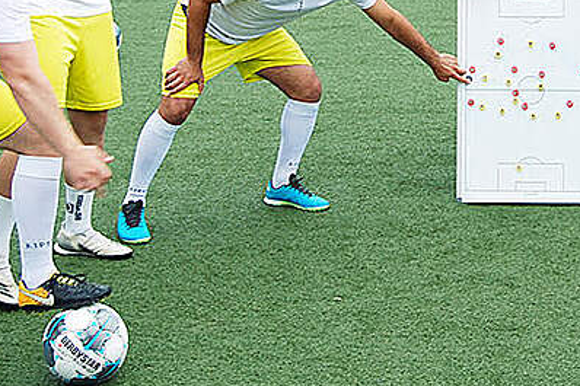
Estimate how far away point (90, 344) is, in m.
3.992
